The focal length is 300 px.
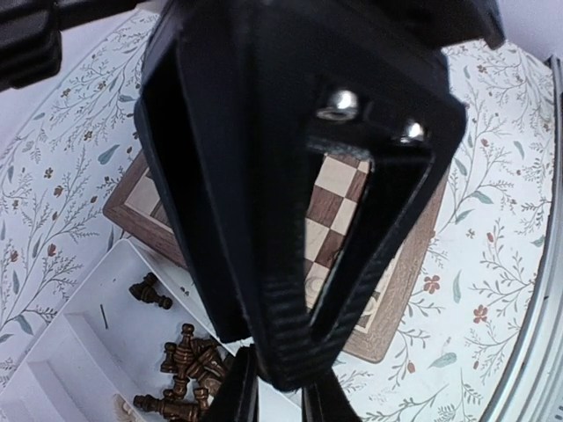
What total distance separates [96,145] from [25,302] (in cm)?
21.2

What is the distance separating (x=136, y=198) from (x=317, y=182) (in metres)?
0.167

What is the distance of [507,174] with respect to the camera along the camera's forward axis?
0.279m

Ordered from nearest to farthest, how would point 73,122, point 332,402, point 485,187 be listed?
point 332,402, point 485,187, point 73,122

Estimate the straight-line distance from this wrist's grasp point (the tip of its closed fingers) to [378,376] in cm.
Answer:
17.8

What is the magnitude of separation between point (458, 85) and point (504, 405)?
0.384 meters

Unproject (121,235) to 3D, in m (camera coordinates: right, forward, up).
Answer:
(-0.160, 0.276, -0.029)

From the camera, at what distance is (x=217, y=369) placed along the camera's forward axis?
8.51 inches

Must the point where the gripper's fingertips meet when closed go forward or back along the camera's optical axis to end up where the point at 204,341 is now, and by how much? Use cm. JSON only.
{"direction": "forward", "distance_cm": 13.4}

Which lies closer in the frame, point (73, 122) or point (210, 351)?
point (210, 351)

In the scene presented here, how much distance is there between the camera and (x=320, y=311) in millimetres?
71

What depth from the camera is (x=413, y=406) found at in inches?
8.10

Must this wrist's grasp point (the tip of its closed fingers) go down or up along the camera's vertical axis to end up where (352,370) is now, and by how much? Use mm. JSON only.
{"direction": "down", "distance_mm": 86}

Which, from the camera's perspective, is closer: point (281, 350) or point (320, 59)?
point (320, 59)

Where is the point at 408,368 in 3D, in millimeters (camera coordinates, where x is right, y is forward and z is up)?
(113, 219, -141)

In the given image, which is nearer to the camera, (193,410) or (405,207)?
(405,207)

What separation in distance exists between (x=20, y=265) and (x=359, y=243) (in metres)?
0.393

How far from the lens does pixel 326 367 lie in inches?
2.86

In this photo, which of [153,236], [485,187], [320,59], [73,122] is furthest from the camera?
[73,122]

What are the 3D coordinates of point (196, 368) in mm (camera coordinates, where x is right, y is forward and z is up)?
(-67, 215, -132)

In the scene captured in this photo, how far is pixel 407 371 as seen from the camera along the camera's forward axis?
0.218 m

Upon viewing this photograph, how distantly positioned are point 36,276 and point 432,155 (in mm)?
384

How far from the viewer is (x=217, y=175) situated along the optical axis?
0.155 feet

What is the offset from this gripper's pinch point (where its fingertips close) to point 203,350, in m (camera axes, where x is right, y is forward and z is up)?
(-0.062, 0.129, -0.066)

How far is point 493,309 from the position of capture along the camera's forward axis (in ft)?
0.753

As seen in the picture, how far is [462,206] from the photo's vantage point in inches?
10.59

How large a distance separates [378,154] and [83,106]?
428 mm
